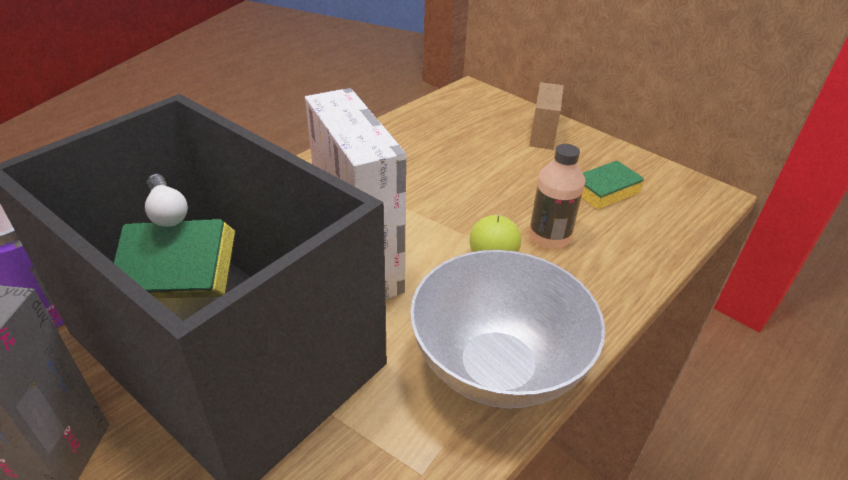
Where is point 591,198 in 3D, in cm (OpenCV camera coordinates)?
(24.7, -6.1, 88.1)

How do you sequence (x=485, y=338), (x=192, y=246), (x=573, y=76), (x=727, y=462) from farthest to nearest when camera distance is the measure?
(x=727, y=462) → (x=573, y=76) → (x=485, y=338) → (x=192, y=246)

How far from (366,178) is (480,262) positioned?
6.78 inches

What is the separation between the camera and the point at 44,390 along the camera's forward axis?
48.9 centimetres

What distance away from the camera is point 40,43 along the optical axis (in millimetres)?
2866

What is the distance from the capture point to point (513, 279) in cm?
69.4

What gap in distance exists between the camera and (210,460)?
20.43 inches

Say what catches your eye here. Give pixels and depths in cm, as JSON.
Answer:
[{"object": "sponge", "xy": [610, 184], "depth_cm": 88.3}, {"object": "bowl", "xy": [506, 327], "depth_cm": 69.1}]

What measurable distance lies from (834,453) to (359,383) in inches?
62.55

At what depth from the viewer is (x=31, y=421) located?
0.477 metres

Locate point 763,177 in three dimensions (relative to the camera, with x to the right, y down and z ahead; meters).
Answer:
(0.509, -0.094, 0.898)

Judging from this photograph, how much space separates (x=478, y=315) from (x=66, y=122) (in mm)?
2830

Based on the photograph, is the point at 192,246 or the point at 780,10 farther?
the point at 780,10

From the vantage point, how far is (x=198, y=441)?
1.679 ft

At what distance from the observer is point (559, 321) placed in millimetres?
668

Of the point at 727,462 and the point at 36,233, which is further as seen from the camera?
the point at 727,462

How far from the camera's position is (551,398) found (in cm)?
56.0

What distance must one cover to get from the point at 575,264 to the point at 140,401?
1.754 feet
